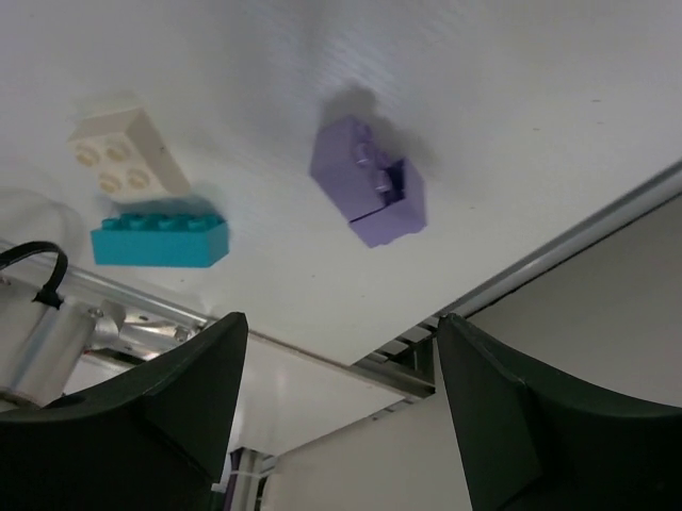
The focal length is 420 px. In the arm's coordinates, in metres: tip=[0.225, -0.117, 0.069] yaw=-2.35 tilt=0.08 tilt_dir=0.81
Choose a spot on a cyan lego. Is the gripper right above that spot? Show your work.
Cyan lego: pixel (129, 240)
Where the gripper would land: (351, 210)
Gap right in the image ≈ -0.116 m
Gap up in the image ≈ -0.030 m
Image right, in the arm's axes = (cos(yaw), sin(yaw)) = (cos(-2.35), sin(-2.35)) = (-0.703, -0.711)
Image up, in the arm's axes = (-sin(yaw), cos(yaw)) = (0.711, -0.703)
Move = gap right × image right + gap up × image up = -0.116 × (-0.703, -0.711) + (-0.030) × (0.711, -0.703) = (0.060, 0.104) m
Goal = tip + move = (0.225, -0.117) + (0.060, 0.104) = (0.285, -0.013) m
Distance to move = √(0.060² + 0.104²) = 0.120 m
Lined up (within 0.02 m)? 0.120 ≥ 0.02, so no
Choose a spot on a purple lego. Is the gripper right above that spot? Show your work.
Purple lego: pixel (375, 192)
Where the gripper would land: (351, 210)
Gap right in the image ≈ 0.010 m
Gap up in the image ≈ 0.010 m
Image right, in the arm's axes = (cos(yaw), sin(yaw)) = (cos(-2.35), sin(-2.35)) = (-0.703, -0.711)
Image up, in the arm's axes = (-sin(yaw), cos(yaw)) = (0.711, -0.703)
Move = gap right × image right + gap up × image up = 0.010 × (-0.703, -0.711) + 0.010 × (0.711, -0.703) = (0.000, -0.014) m
Goal = tip + move = (0.225, -0.117) + (0.000, -0.014) = (0.225, -0.131) m
Distance to move = √(0.000² + (-0.014)²) = 0.014 m
Lined up (within 0.02 m)? 0.014 < 0.02, so yes
